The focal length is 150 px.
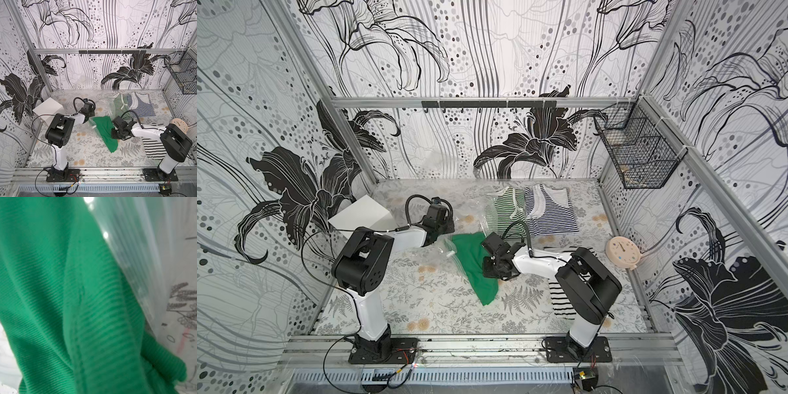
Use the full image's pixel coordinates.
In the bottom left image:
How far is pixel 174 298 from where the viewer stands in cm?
8.3

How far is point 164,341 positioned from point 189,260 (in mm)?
48

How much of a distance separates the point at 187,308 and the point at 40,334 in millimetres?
96

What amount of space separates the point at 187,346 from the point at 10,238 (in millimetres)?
127

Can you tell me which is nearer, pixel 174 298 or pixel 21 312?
pixel 174 298

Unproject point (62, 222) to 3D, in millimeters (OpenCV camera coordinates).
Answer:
(-19, -37, 86)

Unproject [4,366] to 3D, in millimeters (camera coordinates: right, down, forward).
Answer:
(-110, 79, 186)

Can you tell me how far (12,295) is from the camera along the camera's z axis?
0.116 m

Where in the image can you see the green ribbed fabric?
(57, 310)

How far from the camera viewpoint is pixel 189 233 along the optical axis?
7.4 centimetres

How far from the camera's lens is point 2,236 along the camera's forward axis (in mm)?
105

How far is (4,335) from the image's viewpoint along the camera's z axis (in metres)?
0.174

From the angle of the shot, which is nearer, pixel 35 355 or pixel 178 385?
pixel 178 385

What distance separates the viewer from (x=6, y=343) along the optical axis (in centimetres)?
17.5

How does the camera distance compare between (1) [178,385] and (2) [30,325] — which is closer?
(1) [178,385]

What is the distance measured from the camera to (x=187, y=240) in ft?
0.247

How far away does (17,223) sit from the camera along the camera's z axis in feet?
0.332

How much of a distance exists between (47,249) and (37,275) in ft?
0.052
